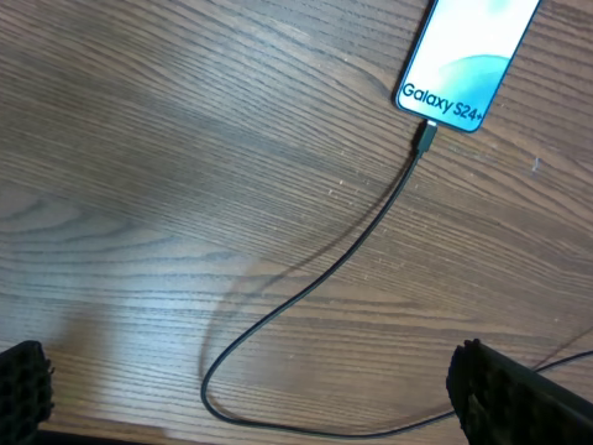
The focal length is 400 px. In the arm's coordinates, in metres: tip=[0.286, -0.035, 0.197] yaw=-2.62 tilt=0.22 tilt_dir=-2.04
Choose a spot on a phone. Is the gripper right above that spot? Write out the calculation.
Phone: pixel (476, 29)
Where the gripper would land: (188, 175)
Offset right in the picture ≈ 0.199 m
Offset up in the picture ≈ 0.100 m
Picture right, in the arm's axes = (cos(yaw), sin(yaw)) = (cos(-2.62), sin(-2.62)) = (-0.867, -0.498)
Picture up, in the arm's axes = (-sin(yaw), cos(yaw)) = (0.498, -0.867)
Move = offset right · picture right + offset up · picture up = 0.199 · (-0.867, -0.498) + 0.100 · (0.498, -0.867) = (-0.123, -0.186) m
Target = tip + move = (0.286, -0.035) + (-0.123, -0.186) = (0.163, -0.221) m
Distance to move = √((-0.123)² + (-0.186)²) = 0.223 m
Lined up (within 0.02 m)? 0.223 ≥ 0.02, so no
